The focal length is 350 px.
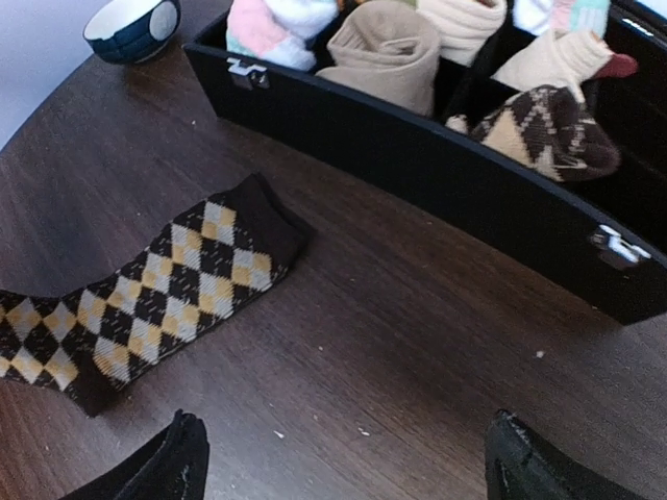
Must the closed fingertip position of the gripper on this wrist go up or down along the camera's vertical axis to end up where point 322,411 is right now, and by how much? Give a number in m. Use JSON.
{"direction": "down", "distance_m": 0.037}

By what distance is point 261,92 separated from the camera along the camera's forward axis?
203 mm

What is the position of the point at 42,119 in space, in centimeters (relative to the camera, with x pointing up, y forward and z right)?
(16.0, 31.1, -36.9)

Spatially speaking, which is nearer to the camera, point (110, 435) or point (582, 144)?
point (582, 144)

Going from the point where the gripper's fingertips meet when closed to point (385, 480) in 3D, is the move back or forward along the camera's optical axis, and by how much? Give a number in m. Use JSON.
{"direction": "forward", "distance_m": 0.072}

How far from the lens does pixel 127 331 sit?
0.665 ft

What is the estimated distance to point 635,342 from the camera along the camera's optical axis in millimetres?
176

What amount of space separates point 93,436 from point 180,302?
12.2 cm

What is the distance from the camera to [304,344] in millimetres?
198

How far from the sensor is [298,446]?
0.175 m

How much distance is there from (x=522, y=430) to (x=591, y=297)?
0.516 feet

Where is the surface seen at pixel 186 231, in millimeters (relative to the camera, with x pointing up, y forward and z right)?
(11, 222, -102)

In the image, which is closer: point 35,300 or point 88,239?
point 35,300

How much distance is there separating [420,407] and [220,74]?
0.241m

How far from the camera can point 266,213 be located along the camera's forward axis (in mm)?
226

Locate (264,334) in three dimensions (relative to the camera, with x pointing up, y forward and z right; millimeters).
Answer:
(-51, 201, -44)

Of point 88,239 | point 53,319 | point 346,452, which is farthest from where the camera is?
point 88,239

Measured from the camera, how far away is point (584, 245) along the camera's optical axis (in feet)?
0.495

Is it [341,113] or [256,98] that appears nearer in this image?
[341,113]

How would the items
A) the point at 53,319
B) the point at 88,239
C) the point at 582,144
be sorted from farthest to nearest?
1. the point at 88,239
2. the point at 53,319
3. the point at 582,144

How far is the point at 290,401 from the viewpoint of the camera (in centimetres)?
18.6

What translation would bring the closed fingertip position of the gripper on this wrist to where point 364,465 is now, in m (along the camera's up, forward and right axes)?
(-0.065, 0.077, 0.012)

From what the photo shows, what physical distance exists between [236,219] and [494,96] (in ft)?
0.611

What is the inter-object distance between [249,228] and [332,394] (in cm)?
11.4

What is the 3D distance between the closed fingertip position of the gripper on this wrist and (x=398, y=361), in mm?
103

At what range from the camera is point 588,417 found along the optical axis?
16.4 cm

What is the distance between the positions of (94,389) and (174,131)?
213 mm
